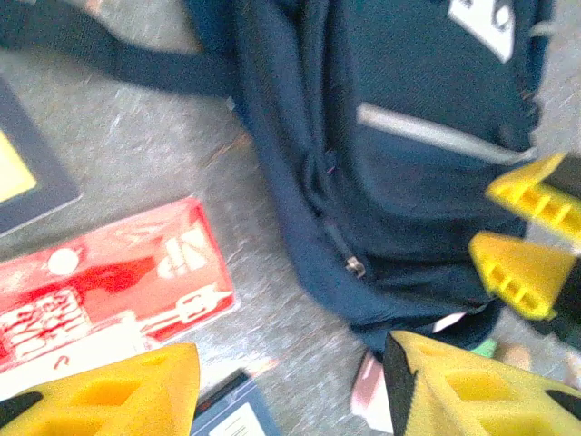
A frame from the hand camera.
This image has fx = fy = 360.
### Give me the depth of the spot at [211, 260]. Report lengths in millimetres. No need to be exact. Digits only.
235

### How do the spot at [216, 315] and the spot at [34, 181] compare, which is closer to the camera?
spot at [34, 181]

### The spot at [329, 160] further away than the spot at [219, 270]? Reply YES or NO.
NO

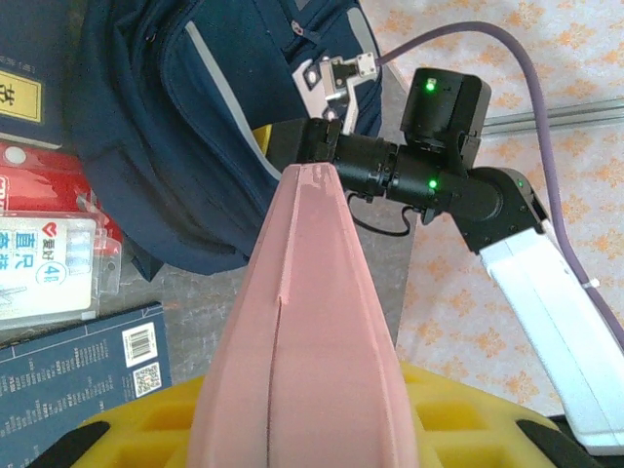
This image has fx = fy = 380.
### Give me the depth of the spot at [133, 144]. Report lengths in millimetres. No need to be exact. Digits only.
304

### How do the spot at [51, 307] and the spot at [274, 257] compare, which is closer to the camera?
spot at [274, 257]

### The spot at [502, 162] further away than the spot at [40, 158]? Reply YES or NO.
YES

